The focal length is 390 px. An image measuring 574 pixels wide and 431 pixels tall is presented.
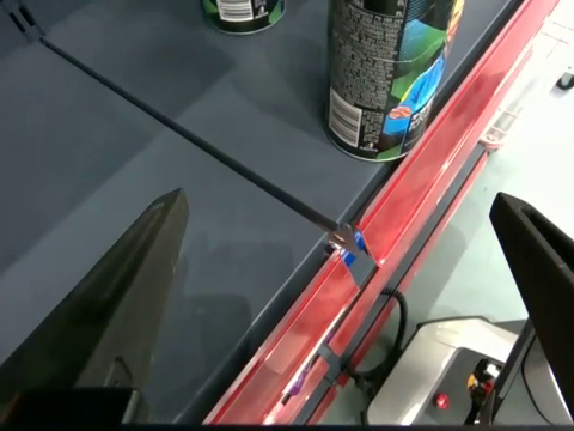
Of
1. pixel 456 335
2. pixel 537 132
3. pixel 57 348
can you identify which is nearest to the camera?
pixel 57 348

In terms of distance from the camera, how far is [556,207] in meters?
1.195

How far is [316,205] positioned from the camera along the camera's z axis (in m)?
0.236

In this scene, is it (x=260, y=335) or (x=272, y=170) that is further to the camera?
(x=272, y=170)

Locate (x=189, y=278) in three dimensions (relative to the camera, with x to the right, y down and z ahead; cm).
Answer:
(-5.3, 3.5, 22.1)

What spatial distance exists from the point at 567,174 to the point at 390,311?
80.4 centimetres

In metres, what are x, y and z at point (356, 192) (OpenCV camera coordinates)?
(0.043, -0.014, 0.238)

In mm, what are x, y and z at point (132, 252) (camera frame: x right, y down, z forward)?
(-38, 9, 98)

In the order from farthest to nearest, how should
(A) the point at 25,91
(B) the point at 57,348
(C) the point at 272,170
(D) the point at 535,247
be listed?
(A) the point at 25,91 → (C) the point at 272,170 → (D) the point at 535,247 → (B) the point at 57,348

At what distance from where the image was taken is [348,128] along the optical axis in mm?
233

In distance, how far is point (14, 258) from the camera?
235 mm

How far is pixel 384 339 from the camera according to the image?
99.8cm

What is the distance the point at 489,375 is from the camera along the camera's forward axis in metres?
0.820

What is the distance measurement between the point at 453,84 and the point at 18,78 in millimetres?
318

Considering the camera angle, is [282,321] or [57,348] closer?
[57,348]

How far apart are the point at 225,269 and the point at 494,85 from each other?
0.824ft

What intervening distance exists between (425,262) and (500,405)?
787mm

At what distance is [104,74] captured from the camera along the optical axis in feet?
0.987

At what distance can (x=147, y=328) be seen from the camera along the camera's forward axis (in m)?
0.097

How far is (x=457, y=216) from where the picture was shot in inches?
46.83

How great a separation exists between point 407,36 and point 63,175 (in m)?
0.220

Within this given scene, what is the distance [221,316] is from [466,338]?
0.811 metres
